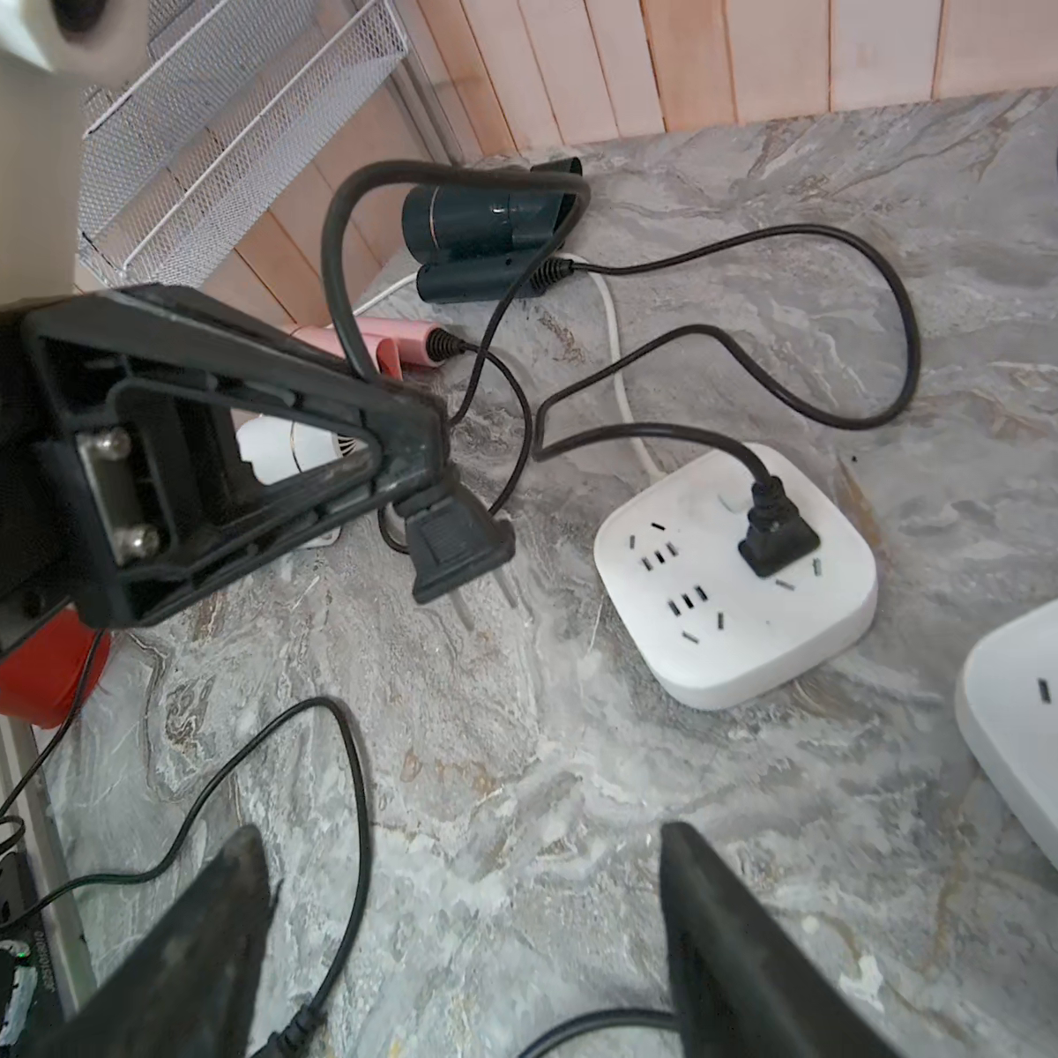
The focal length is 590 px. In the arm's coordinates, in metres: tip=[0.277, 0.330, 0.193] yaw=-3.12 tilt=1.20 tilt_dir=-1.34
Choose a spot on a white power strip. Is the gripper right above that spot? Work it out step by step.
White power strip: pixel (735, 578)
Where the gripper would land: (707, 961)
Error right in the image ≈ 0.048 m
Error up in the image ≈ 0.120 m
Image right, in the arm's axes = (cos(yaw), sin(yaw)) = (cos(-3.12), sin(-3.12)) = (-1.000, -0.022)
Image up, in the arm's axes = (-sin(yaw), cos(yaw)) = (0.022, -1.000)
Move = error right · image right + error up · image up = 0.048 · (-1.000, -0.022) + 0.120 · (0.022, -1.000) = (-0.045, -0.121) m
Target = tip + move = (0.277, 0.330) + (-0.045, -0.121) = (0.232, 0.209) m
Length of the move = √((-0.045)² + (-0.121)²) = 0.129 m
Lined up (within 0.02 m)? 0.129 ≥ 0.02, so no
